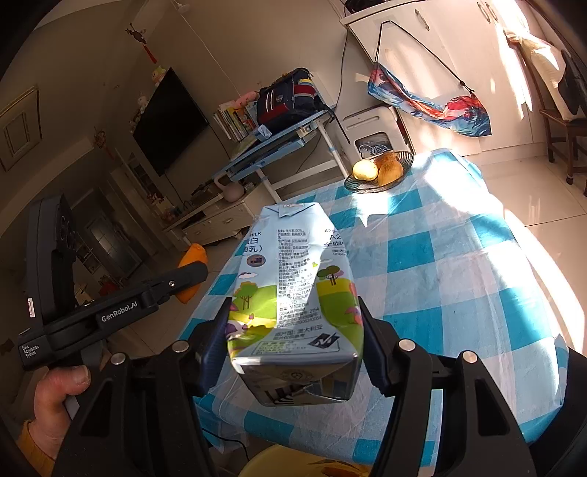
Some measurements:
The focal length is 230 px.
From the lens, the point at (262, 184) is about 66.2 in away.
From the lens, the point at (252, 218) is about 64.4 in away.
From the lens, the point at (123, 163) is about 100.0 in away.
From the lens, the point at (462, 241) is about 7.4 in away.
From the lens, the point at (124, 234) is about 153.6 in away.
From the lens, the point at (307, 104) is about 36.5 in away.
